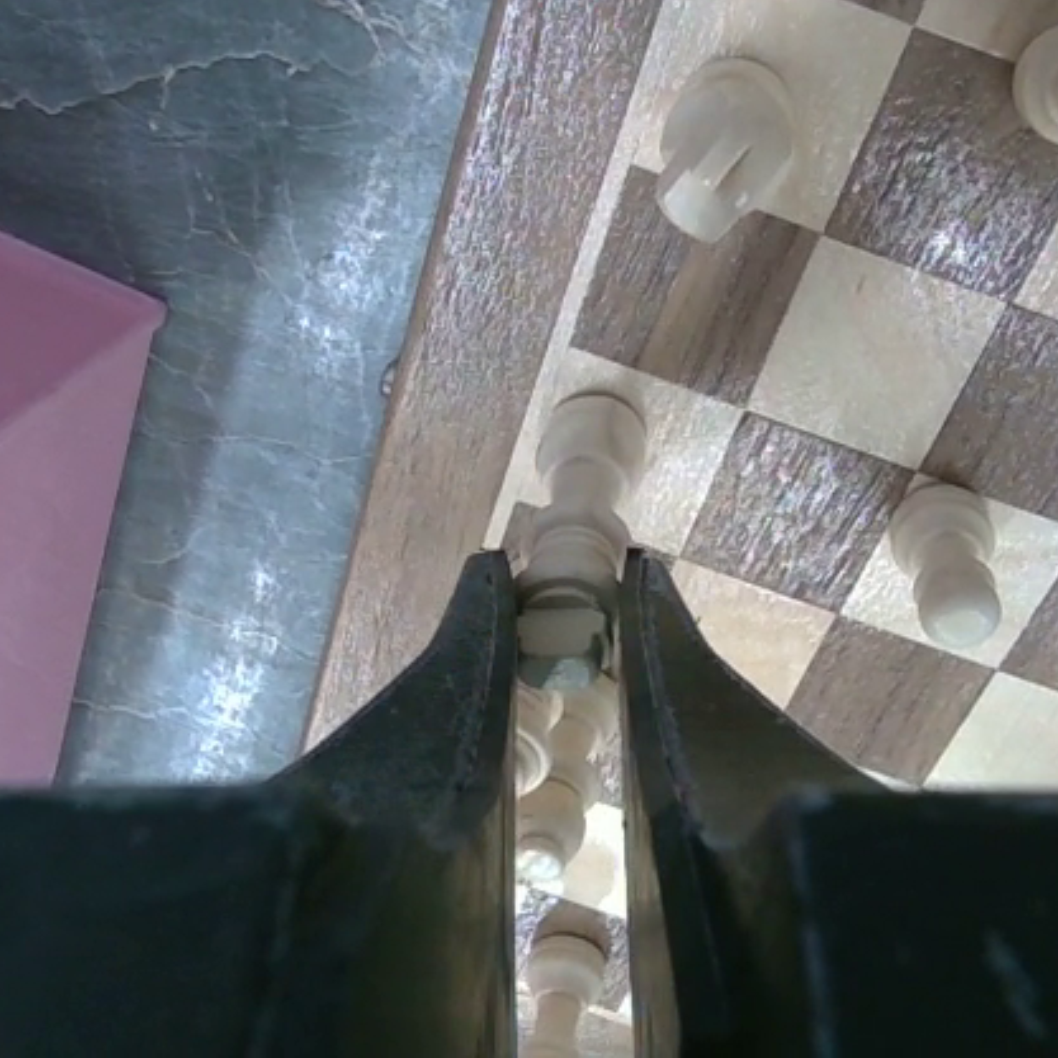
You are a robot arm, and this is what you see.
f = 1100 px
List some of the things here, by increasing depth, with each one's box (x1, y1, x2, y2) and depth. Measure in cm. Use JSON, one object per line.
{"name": "white chess piece", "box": [657, 58, 797, 241], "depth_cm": 12.3}
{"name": "white chess piece", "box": [891, 485, 1002, 650], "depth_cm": 16.8}

